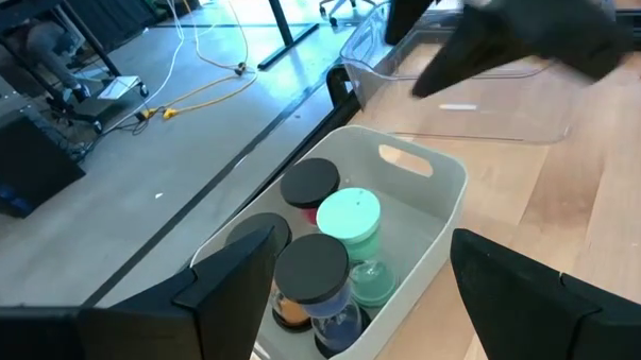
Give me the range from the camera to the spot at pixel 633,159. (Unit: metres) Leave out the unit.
0.309
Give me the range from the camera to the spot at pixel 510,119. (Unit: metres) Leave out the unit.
0.349
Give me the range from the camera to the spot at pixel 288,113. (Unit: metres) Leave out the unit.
2.233
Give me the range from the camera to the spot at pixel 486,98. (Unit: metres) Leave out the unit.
0.341
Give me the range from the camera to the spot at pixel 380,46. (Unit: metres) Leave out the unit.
0.507
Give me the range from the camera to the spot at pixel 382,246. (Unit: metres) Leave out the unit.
0.322
